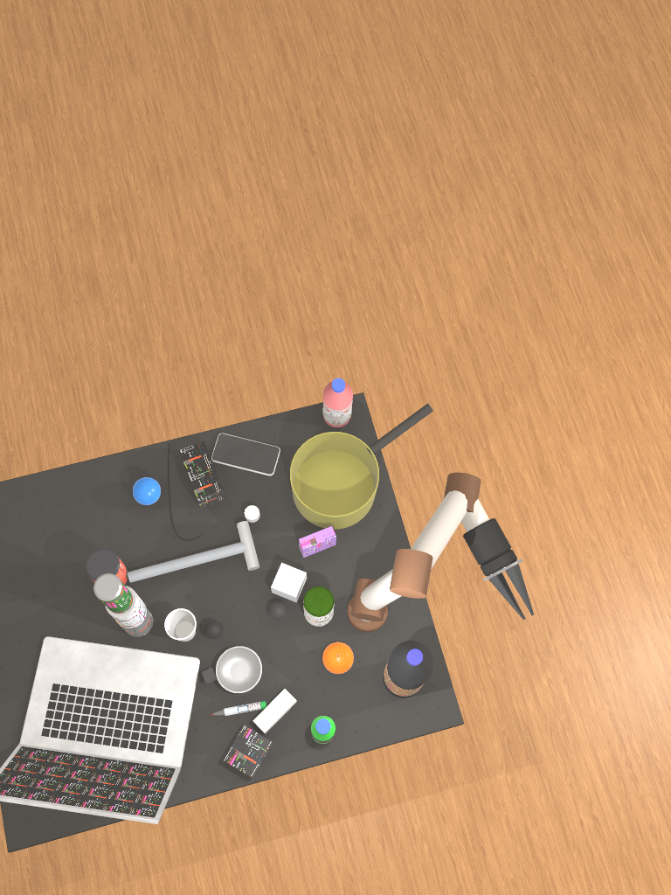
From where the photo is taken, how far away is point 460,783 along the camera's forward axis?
118.15 inches

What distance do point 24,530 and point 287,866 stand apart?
49.53 inches

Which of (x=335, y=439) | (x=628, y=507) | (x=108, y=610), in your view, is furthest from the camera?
(x=628, y=507)

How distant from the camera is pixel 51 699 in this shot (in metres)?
2.247

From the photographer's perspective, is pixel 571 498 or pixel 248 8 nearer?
pixel 571 498

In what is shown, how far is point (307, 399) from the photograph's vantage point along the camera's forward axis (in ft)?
11.140

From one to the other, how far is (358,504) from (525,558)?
996 mm

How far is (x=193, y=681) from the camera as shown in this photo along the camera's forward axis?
226.6 centimetres

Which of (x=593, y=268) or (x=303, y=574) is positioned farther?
(x=593, y=268)

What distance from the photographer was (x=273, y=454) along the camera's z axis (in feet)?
8.033

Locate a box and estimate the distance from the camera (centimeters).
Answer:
(317, 541), 230.8 centimeters

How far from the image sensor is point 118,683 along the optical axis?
2262 millimetres

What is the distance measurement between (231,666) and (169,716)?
0.551ft

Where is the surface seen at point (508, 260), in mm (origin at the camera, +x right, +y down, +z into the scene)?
(596, -644, 3582)

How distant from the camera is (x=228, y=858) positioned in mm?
2924

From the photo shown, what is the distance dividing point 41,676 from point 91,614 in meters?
0.168

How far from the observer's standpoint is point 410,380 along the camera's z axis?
11.234ft

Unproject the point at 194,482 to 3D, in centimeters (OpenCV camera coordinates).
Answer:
(-31.9, 8.0, 235.4)
